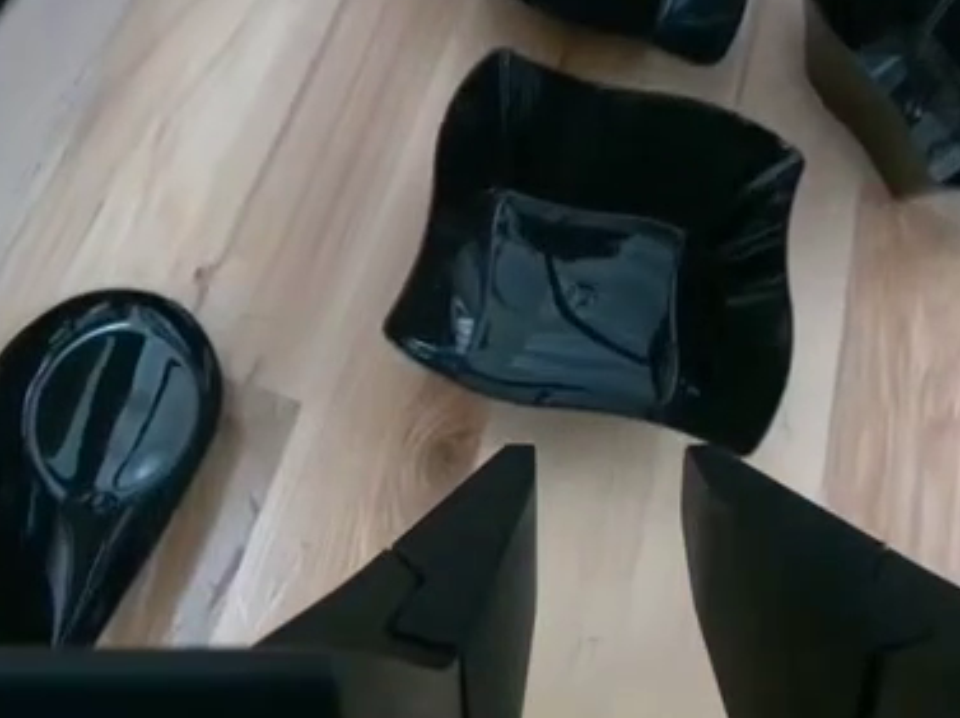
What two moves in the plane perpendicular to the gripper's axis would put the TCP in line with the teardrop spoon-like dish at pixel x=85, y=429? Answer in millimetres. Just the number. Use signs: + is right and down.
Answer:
-108, 22
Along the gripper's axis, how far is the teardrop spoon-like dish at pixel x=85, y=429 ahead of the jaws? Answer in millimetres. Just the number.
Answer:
63
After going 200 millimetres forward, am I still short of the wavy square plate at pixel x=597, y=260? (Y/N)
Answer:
N
